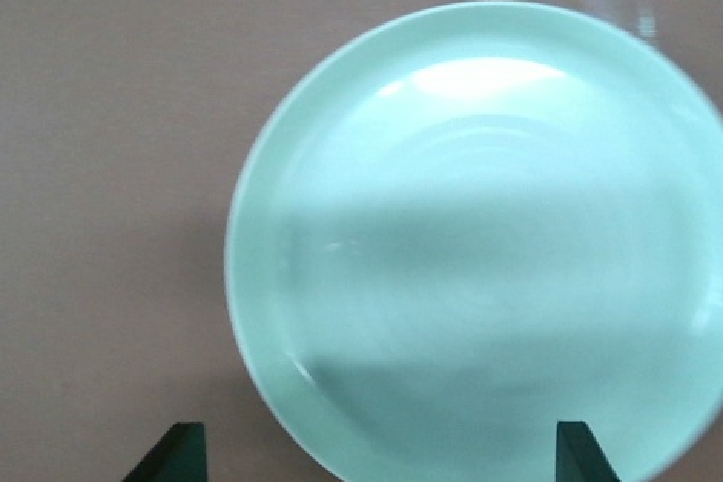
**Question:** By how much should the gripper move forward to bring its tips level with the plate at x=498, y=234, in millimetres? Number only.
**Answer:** 59

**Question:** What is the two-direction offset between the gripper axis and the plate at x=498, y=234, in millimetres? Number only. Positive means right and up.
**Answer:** (39, 49)

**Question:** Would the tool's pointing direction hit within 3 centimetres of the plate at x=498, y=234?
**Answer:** nope

